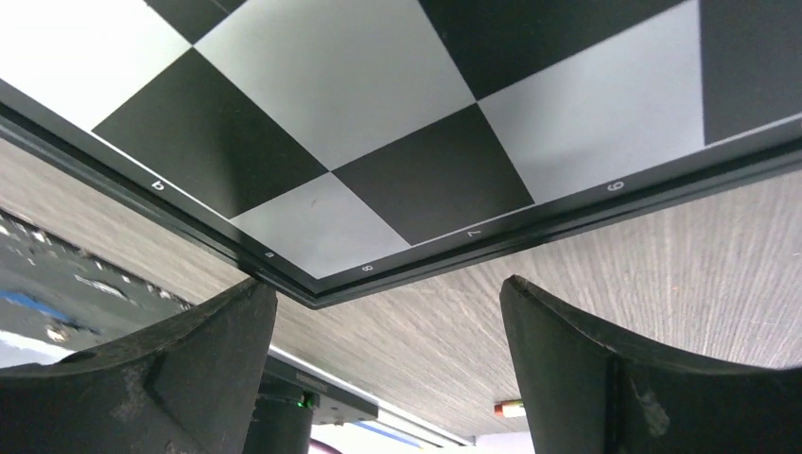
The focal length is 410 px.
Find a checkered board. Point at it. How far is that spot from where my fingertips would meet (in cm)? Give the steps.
Where the fingertips would meet: pixel (387, 281), depth ~ 14.9 cm
Checkered board: pixel (366, 131), depth ~ 9.2 cm
Forward = object depth - fingertip depth = 9.2 - 14.9 = -5.7 cm
Right of the fingertips ~ -0.4 cm
Down from the fingertips ~ -4.0 cm
Straight-line distance = sqrt(forward**2 + right**2 + down**2) = sqrt((-5.7)**2 + (-0.4)**2 + (-4.0)**2) = 7.0 cm
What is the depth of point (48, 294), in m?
0.189
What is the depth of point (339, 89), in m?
0.083
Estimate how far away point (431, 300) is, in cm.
18.8
